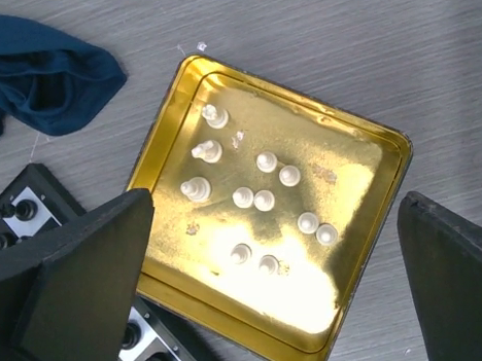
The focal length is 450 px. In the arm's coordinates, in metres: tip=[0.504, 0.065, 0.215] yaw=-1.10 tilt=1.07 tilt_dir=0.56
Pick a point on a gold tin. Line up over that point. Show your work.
Gold tin: pixel (277, 311)
Where the gripper would land: (311, 217)
Offset right in the image ≈ -0.026 m
Offset up in the image ≈ -0.070 m
Image right, in the arm's axes = (cos(yaw), sin(yaw)) = (cos(-1.10), sin(-1.10)) = (0.454, -0.891)
Image up, in the arm's axes = (-sin(yaw), cos(yaw)) = (0.891, 0.454)
Move = offset right × image right + offset up × image up = -0.026 × (0.454, -0.891) + (-0.070) × (0.891, 0.454) = (-0.074, -0.009) m
Target = tip + move = (0.504, 0.065) + (-0.074, -0.009) = (0.430, 0.056) m
Length of the move = √((-0.074)² + (-0.009)²) = 0.075 m
Lined up already (within 0.02 m)? 0.075 ≥ 0.02, so no
